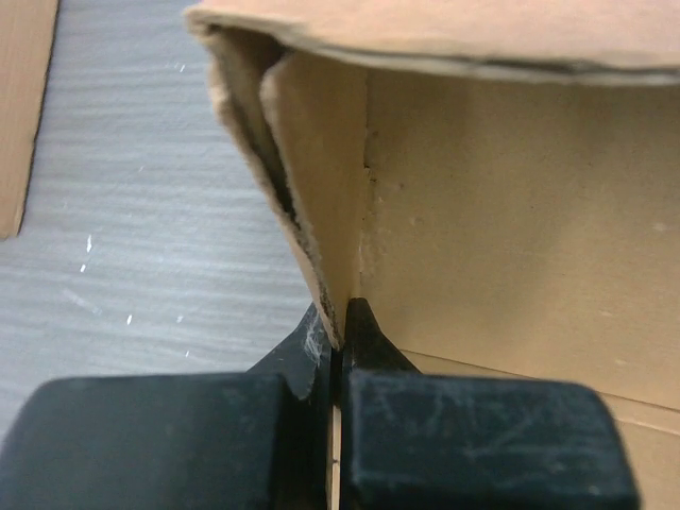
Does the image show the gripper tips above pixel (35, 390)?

Yes

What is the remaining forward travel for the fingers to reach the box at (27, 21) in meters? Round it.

0.27 m

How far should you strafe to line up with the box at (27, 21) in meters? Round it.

Left 0.25 m

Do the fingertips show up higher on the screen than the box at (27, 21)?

No

